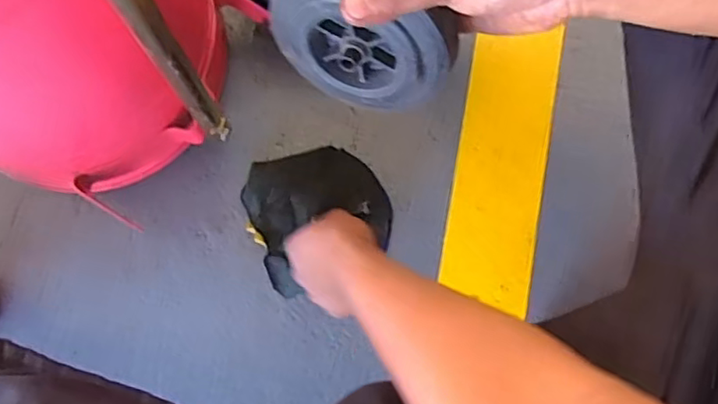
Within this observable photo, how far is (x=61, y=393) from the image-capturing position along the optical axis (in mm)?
431

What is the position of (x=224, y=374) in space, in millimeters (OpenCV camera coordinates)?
(-141, 182, 635)

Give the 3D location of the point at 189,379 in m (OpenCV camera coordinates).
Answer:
(-0.176, 0.184, 0.628)

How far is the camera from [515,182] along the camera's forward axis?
2.283 feet

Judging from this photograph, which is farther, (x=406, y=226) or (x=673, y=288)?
(x=406, y=226)

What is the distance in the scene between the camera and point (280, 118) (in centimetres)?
69.4

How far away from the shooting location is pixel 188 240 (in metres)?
0.660

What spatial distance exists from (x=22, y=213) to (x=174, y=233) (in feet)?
0.555

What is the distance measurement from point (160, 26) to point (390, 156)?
326mm

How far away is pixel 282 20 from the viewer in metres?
0.398

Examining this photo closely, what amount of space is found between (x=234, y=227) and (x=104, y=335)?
0.561 feet

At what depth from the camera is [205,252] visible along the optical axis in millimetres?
654

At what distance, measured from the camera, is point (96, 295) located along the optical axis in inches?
24.54

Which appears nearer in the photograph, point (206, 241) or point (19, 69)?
point (19, 69)

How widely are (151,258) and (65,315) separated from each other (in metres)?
0.101

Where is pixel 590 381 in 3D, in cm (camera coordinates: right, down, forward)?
(10.6, 8.2, 27.8)

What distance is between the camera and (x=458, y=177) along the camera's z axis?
0.696 m

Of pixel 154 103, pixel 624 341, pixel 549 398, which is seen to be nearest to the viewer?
pixel 549 398

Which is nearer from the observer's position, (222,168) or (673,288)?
(673,288)

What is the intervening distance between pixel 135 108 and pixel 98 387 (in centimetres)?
26.1

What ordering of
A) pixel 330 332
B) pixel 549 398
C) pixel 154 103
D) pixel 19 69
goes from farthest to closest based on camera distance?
pixel 330 332
pixel 154 103
pixel 19 69
pixel 549 398

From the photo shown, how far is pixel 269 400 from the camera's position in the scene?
63.6 centimetres

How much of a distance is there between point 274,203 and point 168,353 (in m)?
0.191
